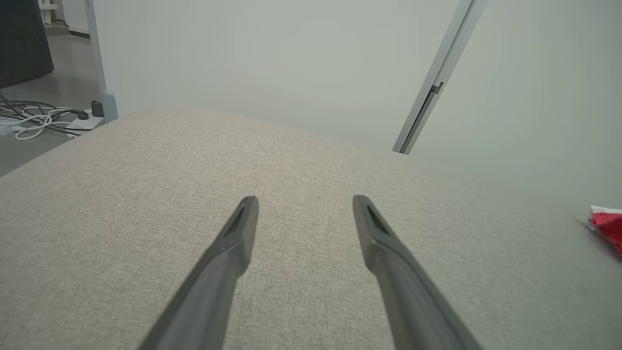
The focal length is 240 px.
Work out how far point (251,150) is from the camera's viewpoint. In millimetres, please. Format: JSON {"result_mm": 356}
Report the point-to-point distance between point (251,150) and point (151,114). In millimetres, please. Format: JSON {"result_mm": 213}
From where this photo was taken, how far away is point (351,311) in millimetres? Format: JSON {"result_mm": 188}
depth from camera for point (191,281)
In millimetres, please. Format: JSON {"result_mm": 67}
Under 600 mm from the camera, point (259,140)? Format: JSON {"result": true}
